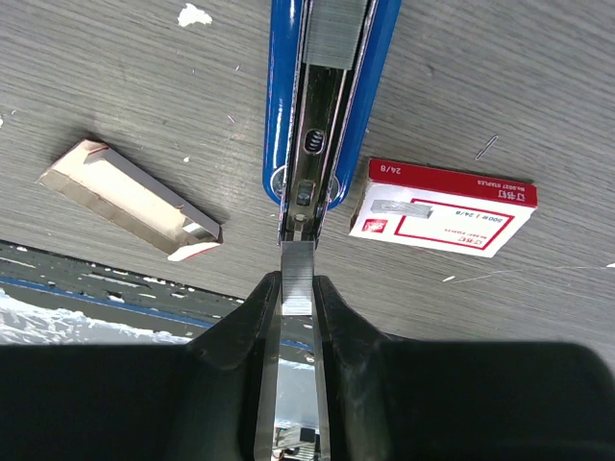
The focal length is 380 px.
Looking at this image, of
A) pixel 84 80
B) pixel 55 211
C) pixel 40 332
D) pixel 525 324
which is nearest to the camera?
pixel 84 80

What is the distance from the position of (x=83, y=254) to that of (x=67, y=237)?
20 millimetres

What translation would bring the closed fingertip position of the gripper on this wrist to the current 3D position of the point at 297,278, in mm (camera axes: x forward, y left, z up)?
(-8, 0, 2)

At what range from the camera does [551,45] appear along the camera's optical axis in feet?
0.355

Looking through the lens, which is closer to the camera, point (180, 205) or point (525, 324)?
point (180, 205)

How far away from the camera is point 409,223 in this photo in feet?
0.546

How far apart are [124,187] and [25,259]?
0.465 feet

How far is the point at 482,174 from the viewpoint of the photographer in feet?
0.497

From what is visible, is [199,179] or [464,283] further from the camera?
[464,283]

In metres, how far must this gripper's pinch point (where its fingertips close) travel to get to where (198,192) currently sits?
0.069

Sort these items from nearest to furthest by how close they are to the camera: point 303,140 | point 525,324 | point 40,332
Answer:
point 303,140, point 525,324, point 40,332

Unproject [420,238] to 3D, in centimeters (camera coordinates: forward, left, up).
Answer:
(17.5, -5.5, -0.2)

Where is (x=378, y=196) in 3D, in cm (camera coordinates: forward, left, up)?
(15.3, -3.1, 1.6)

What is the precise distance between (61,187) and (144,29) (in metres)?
0.097

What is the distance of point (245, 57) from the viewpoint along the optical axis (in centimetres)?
12.2

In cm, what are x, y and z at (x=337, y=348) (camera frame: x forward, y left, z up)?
(7.3, -0.7, -2.2)

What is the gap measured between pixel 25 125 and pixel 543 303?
0.959 ft

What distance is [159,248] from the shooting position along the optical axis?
0.212 m

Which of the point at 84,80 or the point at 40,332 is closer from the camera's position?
the point at 84,80

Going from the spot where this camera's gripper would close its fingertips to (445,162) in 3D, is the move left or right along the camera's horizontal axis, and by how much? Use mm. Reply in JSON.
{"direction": "right", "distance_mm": 59}

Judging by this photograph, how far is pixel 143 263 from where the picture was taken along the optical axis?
248 millimetres

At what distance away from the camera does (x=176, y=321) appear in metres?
0.321

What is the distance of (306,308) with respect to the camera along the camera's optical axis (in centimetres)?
14.4

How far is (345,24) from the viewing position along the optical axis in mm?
84

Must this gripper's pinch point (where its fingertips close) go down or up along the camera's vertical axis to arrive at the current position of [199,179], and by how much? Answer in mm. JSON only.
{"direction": "up", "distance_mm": 43}

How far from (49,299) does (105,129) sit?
8.73 inches

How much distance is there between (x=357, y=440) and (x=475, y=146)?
122mm
